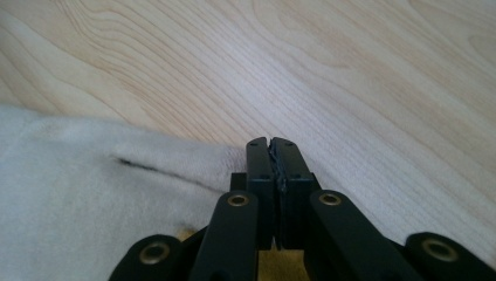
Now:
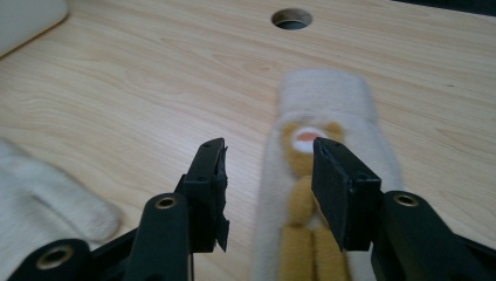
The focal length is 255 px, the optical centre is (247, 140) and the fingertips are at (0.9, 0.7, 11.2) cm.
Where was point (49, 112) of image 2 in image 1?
[127, 45]
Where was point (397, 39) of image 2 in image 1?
out of view
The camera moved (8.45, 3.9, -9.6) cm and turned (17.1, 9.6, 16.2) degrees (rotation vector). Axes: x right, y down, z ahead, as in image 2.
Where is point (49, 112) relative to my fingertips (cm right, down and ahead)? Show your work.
Match in image 1: (127, 45)
Lens distortion: small
With the camera's turn undone = (127, 45) rotated by (-17.1, -9.6, -16.2) degrees = (64, 164)
Disparity in y = 164 - 112 = 52 px
Pixels from centre = 164 - 140 = 24 px
Depth = (focal length * move down - pixels from centre * move ahead) / disparity = (255 * 3.9 - 24 * (-9.6)) / 52 = (994.5 - (-230.4)) / 52 = 1224.9 / 52 = 23.6 cm
Right of the camera ≈ -18.5 cm
Down from the camera ≈ -2.5 cm
Offset = (right, down, depth) - fingertips = (-18.5, -2.5, 23.6) - (0.9, 0.7, 11.2) = (-19.4, -3.2, 12.4) cm
Would closing now pinch that exact spot? no
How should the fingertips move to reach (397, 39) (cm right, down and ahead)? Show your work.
Match in image 1: out of view, so can't triangulate
Estimated depth ≈ 27.1 cm
Right of the camera ≈ 16.1 cm
Down from the camera ≈ -10.8 cm
Offset = (right, down, depth) - fingertips = (16.1, -10.8, 27.1) - (0.9, 0.7, 11.2) = (15.2, -11.5, 15.9) cm
Would closing now pinch that exact spot? no
